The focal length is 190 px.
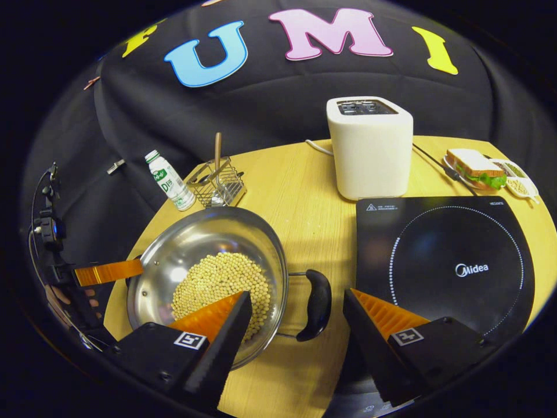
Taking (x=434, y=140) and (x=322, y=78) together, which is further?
(x=322, y=78)

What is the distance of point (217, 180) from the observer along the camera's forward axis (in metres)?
0.361

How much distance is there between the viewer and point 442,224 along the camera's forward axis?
6.52 inches

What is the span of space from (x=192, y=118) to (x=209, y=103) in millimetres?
103

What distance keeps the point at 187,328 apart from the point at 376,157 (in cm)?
29.5

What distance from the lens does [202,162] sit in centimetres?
76.8

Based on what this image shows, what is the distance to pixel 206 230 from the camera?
0.302 m

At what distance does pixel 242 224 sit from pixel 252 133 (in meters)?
0.533

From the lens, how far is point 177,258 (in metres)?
0.292

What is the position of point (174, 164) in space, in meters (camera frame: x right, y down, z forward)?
(-0.484, -0.234, 0.748)

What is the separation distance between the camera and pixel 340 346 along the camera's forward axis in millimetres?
148

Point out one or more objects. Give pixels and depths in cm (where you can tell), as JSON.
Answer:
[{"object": "toaster", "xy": [369, 148], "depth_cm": 22.3}, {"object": "wire caddy", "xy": [215, 182]}, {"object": "induction cooktop", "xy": [445, 262], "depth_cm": 13.2}, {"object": "bottle", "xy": [169, 180], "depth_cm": 41.6}, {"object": "pot", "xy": [210, 273], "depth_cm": 27.4}, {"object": "sandwich plate", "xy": [477, 171]}]

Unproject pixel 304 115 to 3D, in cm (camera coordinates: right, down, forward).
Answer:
(8.5, -37.1, 58.0)

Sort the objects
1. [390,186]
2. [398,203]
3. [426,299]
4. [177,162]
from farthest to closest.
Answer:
[177,162] > [390,186] > [398,203] > [426,299]

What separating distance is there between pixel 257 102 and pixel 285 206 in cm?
47.4

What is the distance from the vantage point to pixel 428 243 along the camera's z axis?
15.9 centimetres

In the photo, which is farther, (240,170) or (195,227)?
(240,170)

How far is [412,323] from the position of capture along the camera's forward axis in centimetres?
6.6
